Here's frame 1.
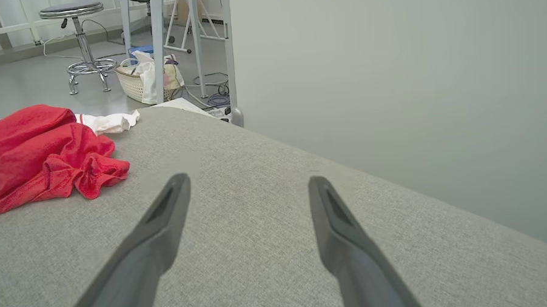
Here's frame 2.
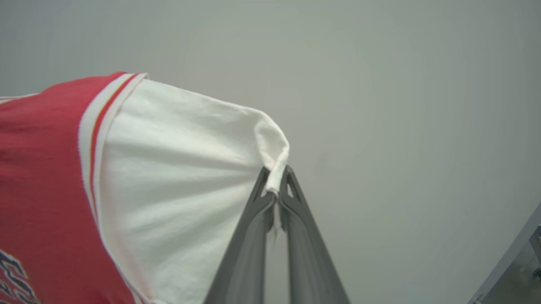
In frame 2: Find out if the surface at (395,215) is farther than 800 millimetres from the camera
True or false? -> false
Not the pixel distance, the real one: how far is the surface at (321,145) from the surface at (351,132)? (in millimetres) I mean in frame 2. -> 46
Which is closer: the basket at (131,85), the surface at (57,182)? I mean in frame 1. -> surface at (57,182)
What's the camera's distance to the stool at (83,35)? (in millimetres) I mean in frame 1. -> 1566
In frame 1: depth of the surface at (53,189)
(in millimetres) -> 302
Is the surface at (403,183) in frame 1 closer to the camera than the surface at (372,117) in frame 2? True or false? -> false
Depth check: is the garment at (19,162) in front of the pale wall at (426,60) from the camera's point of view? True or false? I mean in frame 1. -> true
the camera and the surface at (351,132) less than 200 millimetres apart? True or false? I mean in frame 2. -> false
